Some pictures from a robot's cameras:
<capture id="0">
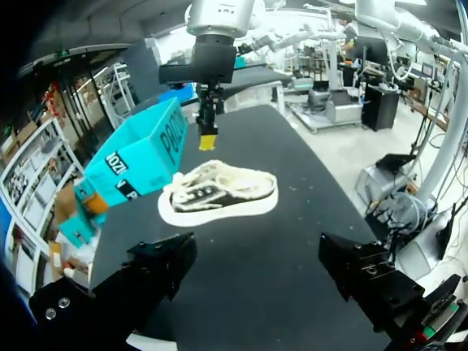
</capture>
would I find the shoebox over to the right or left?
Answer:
left
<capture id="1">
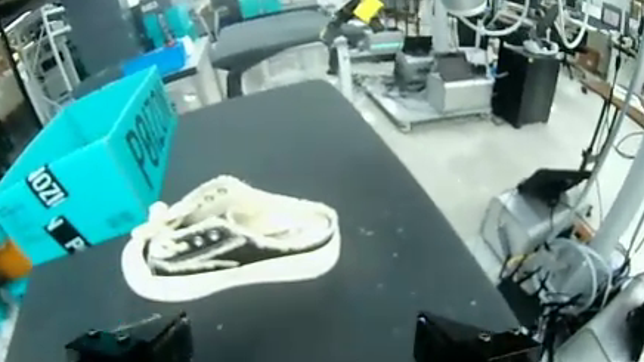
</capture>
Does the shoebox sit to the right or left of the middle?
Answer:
left
